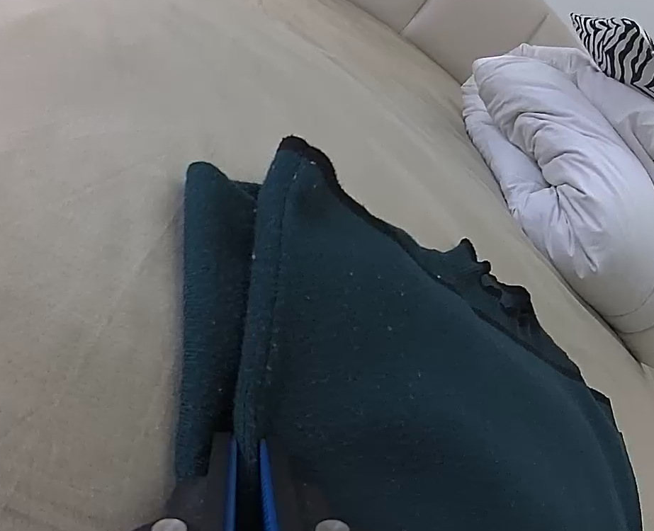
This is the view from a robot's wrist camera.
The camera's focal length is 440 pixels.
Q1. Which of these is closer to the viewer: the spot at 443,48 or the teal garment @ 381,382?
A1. the teal garment @ 381,382

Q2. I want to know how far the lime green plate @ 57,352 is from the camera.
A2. not in the image

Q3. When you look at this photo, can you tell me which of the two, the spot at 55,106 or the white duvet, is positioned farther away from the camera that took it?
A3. the white duvet

